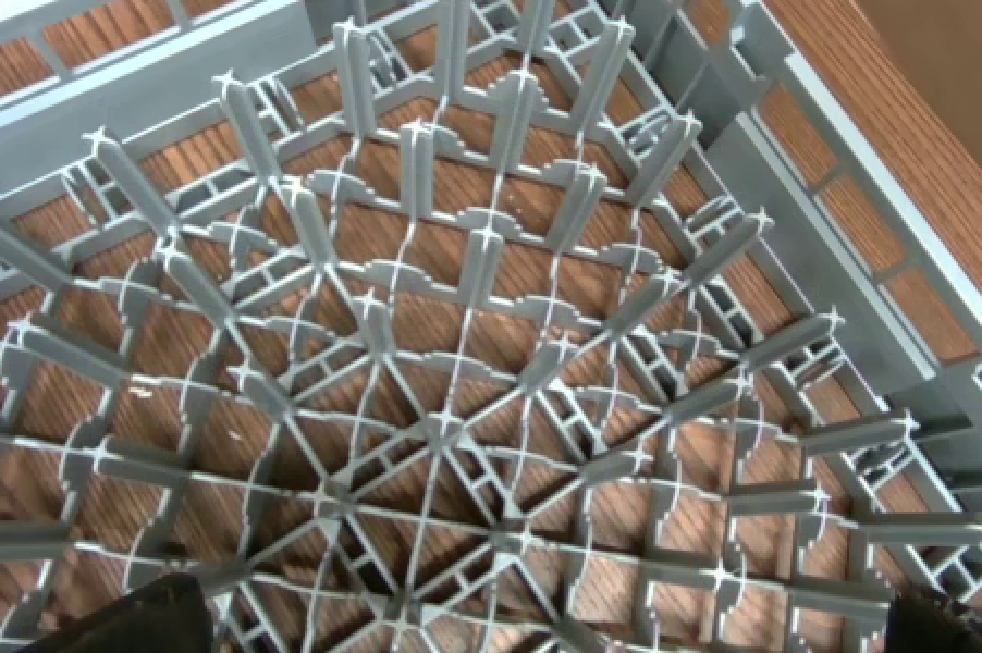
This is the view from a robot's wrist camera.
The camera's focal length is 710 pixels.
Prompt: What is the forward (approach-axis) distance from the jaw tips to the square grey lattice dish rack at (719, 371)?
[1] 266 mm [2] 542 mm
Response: [1] 266 mm

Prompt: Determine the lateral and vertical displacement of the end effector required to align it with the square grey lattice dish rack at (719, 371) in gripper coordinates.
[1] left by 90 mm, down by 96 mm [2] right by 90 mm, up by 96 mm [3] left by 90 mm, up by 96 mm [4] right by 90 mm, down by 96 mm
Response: [4] right by 90 mm, down by 96 mm

